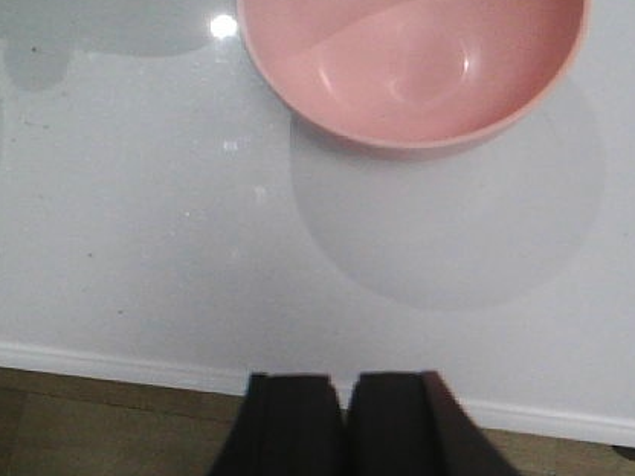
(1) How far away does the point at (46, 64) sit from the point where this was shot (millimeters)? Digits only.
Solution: 358
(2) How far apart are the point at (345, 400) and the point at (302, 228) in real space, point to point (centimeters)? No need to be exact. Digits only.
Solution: 8
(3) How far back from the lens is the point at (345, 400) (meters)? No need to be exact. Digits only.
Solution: 0.31
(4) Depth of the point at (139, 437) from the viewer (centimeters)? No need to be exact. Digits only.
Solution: 108
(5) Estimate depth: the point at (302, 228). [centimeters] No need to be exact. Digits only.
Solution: 33
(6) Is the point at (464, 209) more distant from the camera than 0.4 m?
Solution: nope
